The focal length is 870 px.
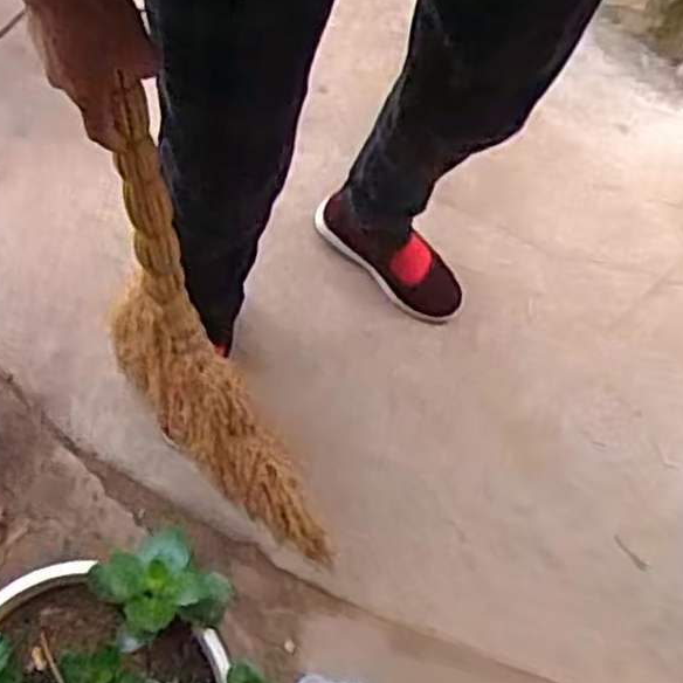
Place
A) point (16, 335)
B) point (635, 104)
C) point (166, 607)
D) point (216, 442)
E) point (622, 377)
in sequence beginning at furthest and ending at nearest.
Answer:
point (635, 104) > point (622, 377) > point (16, 335) > point (216, 442) > point (166, 607)

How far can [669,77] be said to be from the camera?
152.5cm

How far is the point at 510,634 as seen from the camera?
3.674 feet

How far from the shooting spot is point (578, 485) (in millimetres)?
1217

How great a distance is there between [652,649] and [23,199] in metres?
1.021

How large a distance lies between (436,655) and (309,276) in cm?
51.7

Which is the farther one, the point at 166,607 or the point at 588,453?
the point at 588,453

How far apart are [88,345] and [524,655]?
0.672 metres

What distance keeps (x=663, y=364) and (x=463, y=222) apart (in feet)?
1.120

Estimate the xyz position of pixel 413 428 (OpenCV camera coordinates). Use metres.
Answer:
(0.089, 0.116, 1.196)

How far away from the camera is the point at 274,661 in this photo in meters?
1.031

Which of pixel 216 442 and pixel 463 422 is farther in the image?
pixel 463 422

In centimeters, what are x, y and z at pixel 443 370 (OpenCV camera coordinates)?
(13.3, 3.9, 123.7)

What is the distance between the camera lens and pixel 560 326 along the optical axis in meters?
1.315

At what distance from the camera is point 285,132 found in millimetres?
740

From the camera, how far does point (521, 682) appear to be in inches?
43.15

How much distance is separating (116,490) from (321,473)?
0.263m

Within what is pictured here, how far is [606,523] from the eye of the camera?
1204 millimetres

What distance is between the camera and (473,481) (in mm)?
1185

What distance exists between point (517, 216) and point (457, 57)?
2.093ft

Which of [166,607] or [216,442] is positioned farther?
[216,442]

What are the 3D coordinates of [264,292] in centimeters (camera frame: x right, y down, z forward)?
(-11.0, -6.8, 120.4)

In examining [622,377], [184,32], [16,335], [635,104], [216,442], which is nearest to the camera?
[184,32]
